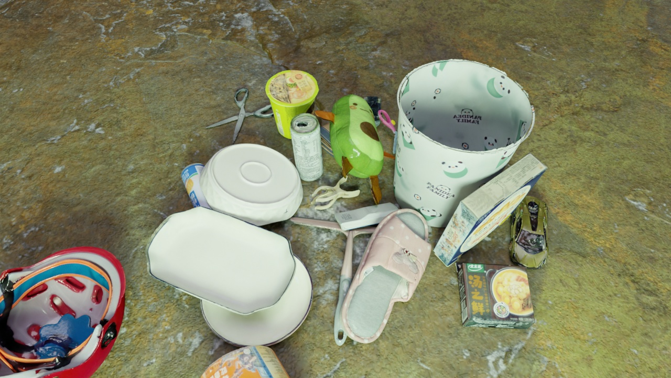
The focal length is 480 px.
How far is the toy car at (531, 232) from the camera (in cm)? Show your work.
Edges: (529, 196), (529, 268)
Actual size: about 13.9 cm
Size in pixels = 268 - 196 = 72 px
Depth = focal length * actual size / size in pixels = 480 * 13.9 / 72 = 92.7 cm
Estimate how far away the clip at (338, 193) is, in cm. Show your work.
Edges: (315, 209), (359, 190)
Actual size: about 9.8 cm
Size in pixels = sqrt((359 - 315)^2 + (209 - 190)^2) = 48 px
Depth = focal length * actual size / size in pixels = 480 * 9.8 / 48 = 98.0 cm
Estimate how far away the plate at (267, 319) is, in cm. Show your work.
Edges: (209, 328), (311, 279)
Actual size: about 19.6 cm
Size in pixels = sqrt((311 - 209)^2 + (328 - 279)^2) = 113 px
Depth = focal length * actual size / size in pixels = 480 * 19.6 / 113 = 83.3 cm
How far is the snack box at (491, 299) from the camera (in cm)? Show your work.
Edges: (459, 295), (531, 295)
Actual size: about 12.7 cm
Size in pixels = 531 - 459 = 72 px
Depth = focal length * actual size / size in pixels = 480 * 12.7 / 72 = 84.7 cm
